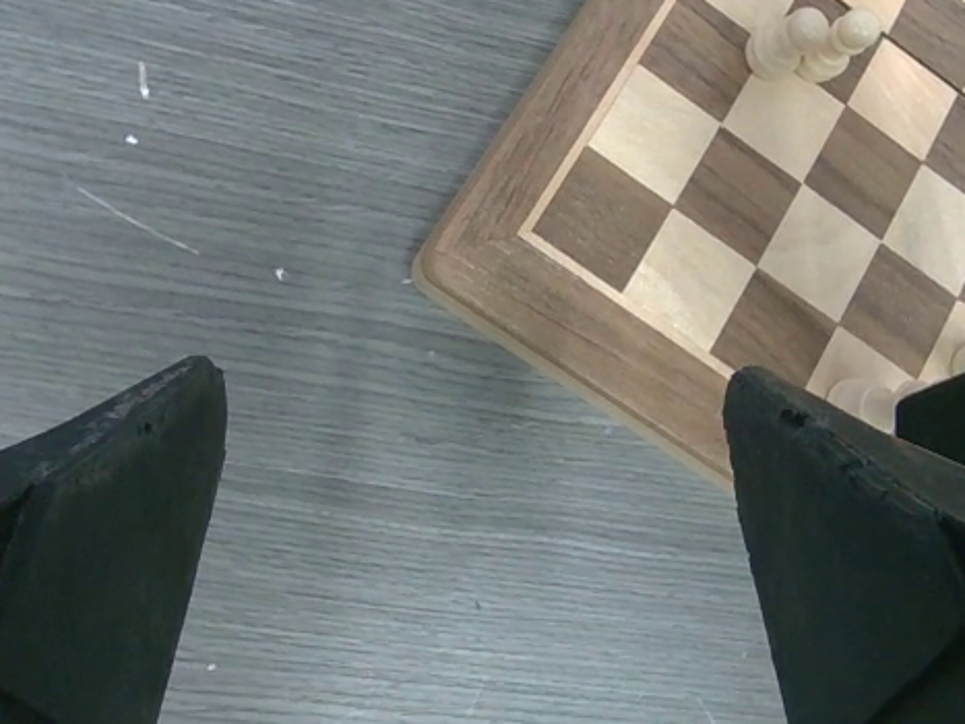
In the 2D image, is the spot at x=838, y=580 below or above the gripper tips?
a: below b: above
a
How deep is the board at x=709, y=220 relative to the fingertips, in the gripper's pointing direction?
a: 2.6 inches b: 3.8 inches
b
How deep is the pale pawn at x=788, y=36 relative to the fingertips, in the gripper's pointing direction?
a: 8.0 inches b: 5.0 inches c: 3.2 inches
b
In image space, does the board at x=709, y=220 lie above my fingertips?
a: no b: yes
b
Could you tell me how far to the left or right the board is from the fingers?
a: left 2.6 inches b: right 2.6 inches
b
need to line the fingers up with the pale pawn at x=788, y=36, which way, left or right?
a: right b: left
a
